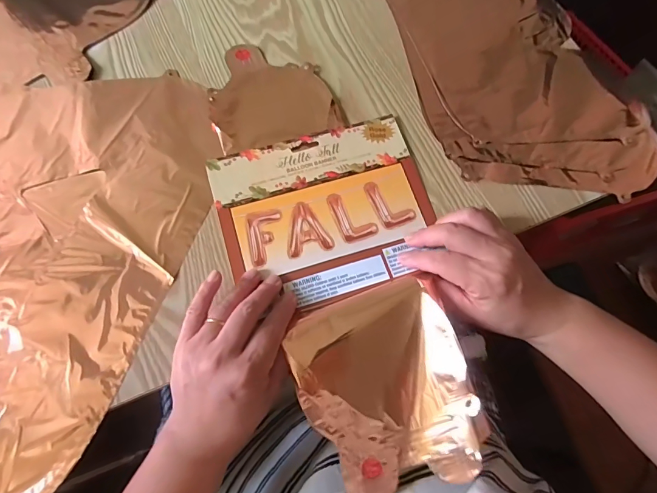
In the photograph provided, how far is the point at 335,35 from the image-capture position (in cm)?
43.5

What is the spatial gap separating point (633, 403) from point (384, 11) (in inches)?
17.83

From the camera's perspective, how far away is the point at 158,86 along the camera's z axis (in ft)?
1.33

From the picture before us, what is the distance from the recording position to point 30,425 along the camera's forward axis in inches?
11.97

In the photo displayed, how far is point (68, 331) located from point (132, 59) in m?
0.29

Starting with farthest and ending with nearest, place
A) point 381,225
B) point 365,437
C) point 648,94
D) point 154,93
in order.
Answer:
point 648,94
point 154,93
point 381,225
point 365,437

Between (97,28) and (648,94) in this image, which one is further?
(648,94)

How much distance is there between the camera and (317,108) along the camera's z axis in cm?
39.5

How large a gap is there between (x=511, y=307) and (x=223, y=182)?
26.9cm

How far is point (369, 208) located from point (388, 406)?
169mm

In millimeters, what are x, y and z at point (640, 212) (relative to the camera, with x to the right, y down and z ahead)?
(514, -57, 639)

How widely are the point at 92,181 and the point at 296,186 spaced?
0.19 metres

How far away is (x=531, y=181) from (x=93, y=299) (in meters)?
0.41

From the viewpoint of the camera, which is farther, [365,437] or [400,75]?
[400,75]

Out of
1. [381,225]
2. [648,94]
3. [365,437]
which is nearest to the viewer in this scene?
[365,437]

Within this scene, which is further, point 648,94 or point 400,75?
point 648,94

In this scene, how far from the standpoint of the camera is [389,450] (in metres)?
0.30

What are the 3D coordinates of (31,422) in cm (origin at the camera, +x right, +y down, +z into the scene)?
(-22.8, 13.4, 30.5)

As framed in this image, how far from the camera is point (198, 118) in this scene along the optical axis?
0.39 meters

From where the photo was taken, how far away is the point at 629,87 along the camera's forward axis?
738 millimetres

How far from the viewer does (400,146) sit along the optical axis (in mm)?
383

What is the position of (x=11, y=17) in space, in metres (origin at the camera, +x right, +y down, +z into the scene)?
(-0.360, -0.261, 0.435)

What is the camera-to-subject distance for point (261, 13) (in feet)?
1.46
